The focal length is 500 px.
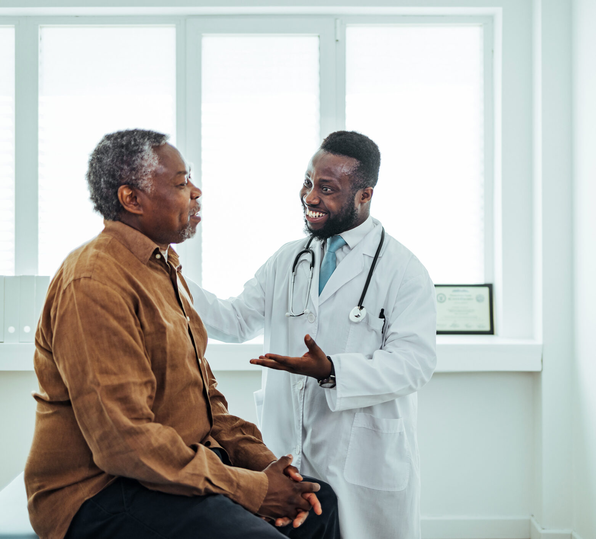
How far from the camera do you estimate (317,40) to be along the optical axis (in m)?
2.63

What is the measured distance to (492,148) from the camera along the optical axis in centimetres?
267

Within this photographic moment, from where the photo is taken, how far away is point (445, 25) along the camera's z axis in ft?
8.70

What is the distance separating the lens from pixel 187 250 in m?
2.62

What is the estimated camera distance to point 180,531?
1047 mm

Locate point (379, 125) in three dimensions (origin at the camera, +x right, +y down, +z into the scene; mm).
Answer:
(439, -768, 2680)

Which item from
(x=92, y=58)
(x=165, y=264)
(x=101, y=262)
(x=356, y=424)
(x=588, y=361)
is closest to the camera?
(x=101, y=262)

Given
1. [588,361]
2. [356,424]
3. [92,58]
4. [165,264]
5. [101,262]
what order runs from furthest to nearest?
[92,58] → [588,361] → [356,424] → [165,264] → [101,262]

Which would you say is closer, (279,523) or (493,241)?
(279,523)

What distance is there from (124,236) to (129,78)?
1779 mm

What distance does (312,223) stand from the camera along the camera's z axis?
5.70 feet

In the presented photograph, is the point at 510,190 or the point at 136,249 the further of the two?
the point at 510,190

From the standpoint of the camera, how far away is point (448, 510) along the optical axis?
2514mm

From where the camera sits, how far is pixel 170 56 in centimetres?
264

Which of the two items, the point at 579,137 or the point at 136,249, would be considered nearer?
the point at 136,249

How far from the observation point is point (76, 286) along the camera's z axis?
103cm

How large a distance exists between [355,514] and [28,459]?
94 centimetres

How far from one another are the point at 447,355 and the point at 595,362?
61cm

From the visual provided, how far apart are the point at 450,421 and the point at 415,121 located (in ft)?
5.16

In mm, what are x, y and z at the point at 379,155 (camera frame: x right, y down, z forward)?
(298, -414, 1822)

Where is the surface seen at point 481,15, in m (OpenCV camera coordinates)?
(0.96, -1.33, 2.63)

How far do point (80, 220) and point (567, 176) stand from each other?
2453 millimetres

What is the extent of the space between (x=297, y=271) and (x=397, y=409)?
58 cm
